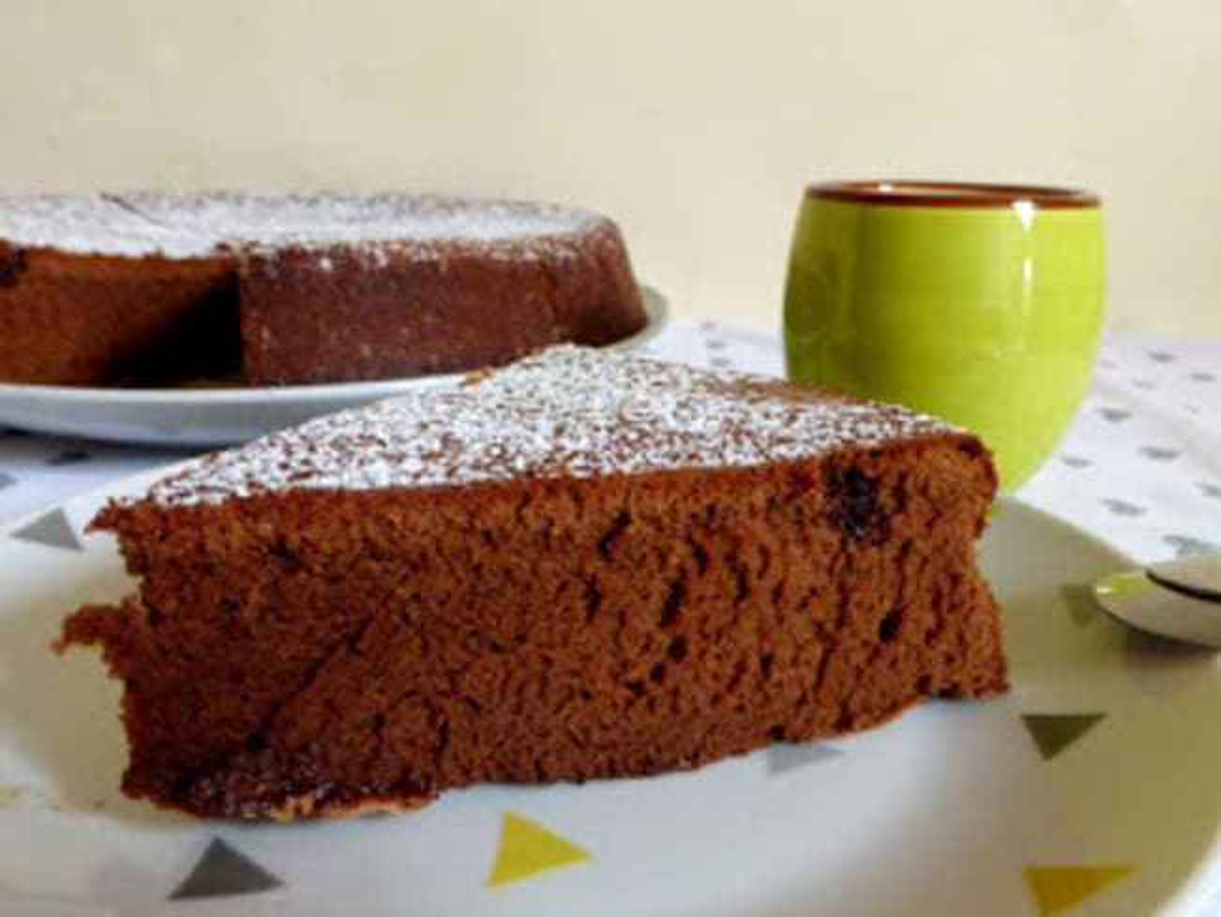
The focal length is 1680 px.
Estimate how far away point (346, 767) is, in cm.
25.2
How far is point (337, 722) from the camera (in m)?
0.254
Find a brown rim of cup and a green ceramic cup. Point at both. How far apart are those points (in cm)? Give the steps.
Brown rim of cup: at (953, 192), depth ≈ 34.5 cm
Green ceramic cup: at (953, 303), depth ≈ 32.2 cm
Offset in the image plane ≈ 2.5 cm
Depth offset = 34.5 − 32.2 = 2.3 cm
Distance = √(offset in the image plane² + depth offset²) = √(2.5² + 2.3²) = 3.4 cm
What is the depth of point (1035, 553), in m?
0.286
